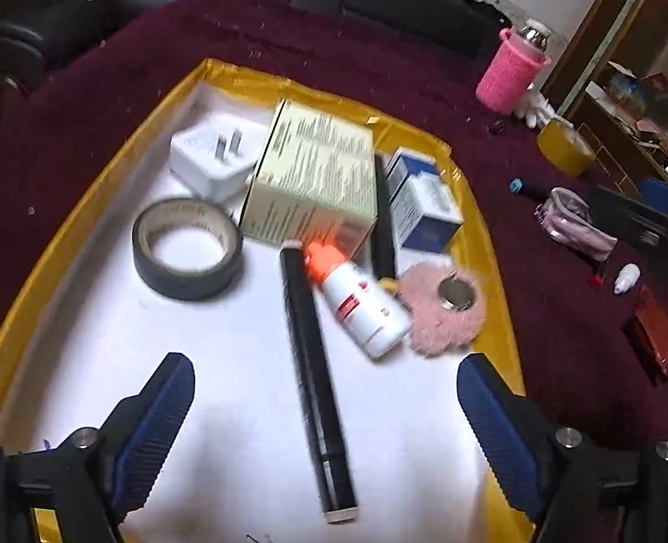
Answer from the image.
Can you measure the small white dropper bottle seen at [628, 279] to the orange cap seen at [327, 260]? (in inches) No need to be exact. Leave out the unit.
16

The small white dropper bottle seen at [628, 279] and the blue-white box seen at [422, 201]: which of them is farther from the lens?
small white dropper bottle

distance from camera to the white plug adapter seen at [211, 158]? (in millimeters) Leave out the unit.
213

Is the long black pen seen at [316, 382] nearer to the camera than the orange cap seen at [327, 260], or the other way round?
long black pen

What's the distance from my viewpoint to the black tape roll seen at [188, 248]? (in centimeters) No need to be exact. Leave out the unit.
20

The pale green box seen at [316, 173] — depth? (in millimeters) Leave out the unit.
210

